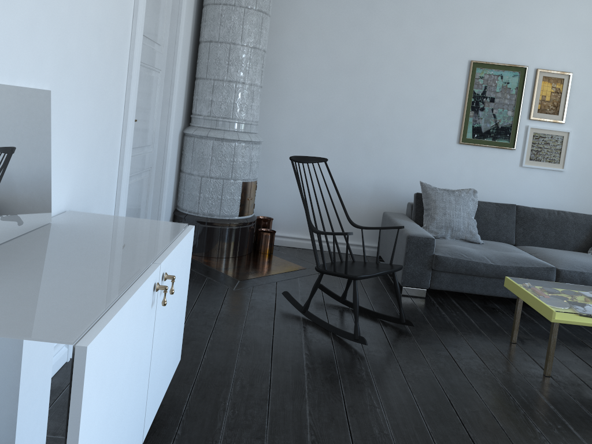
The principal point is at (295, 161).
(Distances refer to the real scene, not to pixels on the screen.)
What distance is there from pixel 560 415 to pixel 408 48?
134 inches

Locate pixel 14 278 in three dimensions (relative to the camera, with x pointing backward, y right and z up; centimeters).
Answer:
(-780, -432, -179)

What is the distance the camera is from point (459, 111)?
4982 millimetres

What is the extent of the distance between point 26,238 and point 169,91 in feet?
19.3

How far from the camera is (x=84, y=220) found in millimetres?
8893

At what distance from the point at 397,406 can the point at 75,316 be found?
22.2 feet

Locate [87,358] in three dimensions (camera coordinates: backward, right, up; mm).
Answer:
(-1043, -427, -404)

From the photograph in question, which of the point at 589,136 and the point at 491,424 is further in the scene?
the point at 589,136

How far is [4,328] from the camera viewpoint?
287 inches

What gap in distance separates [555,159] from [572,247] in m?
0.90

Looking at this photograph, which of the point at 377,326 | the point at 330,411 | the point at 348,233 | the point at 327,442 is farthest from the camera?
the point at 377,326

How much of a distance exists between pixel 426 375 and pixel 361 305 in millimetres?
972

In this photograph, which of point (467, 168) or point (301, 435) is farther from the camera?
point (467, 168)

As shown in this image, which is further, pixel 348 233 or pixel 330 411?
pixel 348 233

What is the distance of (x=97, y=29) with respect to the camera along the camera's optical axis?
233cm

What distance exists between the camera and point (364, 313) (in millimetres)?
3456

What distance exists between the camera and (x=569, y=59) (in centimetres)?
496

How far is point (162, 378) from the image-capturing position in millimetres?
1901

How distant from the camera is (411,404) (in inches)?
93.0

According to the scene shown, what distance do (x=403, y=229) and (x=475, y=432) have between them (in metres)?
2.00

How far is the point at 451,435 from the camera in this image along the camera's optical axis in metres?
2.15

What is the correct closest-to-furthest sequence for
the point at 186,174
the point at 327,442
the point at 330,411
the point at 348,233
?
1. the point at 327,442
2. the point at 330,411
3. the point at 348,233
4. the point at 186,174

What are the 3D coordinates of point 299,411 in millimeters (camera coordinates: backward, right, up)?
(-2195, 14, -1078)
